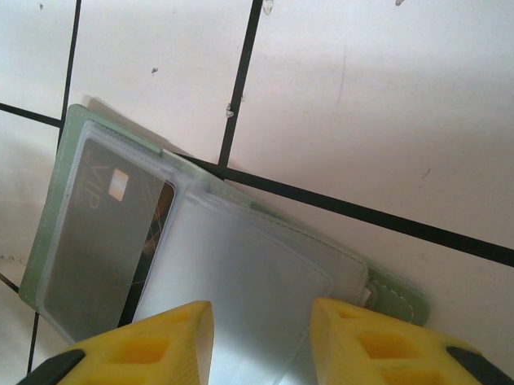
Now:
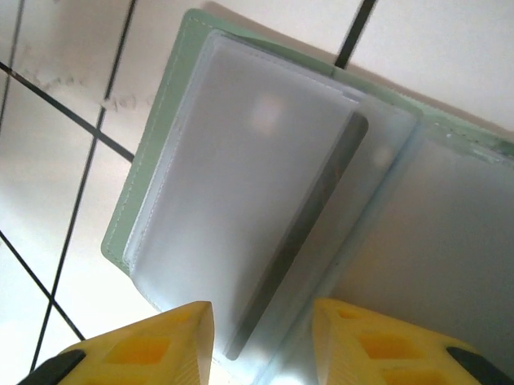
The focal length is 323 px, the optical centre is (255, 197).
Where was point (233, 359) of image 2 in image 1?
out of view
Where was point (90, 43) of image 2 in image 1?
[24, 229]
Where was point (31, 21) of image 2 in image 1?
out of view
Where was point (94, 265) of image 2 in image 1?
out of view
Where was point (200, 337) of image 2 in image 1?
on the gripper
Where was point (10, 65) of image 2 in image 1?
out of view
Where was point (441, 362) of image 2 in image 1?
on the gripper
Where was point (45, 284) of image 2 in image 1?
out of view
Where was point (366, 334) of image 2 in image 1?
on the gripper
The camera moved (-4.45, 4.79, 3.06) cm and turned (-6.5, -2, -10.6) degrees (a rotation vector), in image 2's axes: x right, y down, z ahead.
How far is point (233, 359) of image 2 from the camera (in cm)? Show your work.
In image 1: out of view, so can't triangulate
Estimated depth ≈ 11.0 cm
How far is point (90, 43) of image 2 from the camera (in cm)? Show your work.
In image 1: (24, 229)
Lens distortion: small
Without the rotation = (24, 229) rotated by (6.5, 2, 10.6) degrees = (41, 151)
Disparity in y = 151 − 43 = 108 px
Pixels from centre = 151 − 197 = -46 px
Depth = (focal length × move down − pixels from centre × move ahead) / disparity = (323 × 4.79 − (-46) × 3.06) / 108 = (1547.17 − (-140.76)) / 108 = 1687.93 / 108 = 15.6 cm
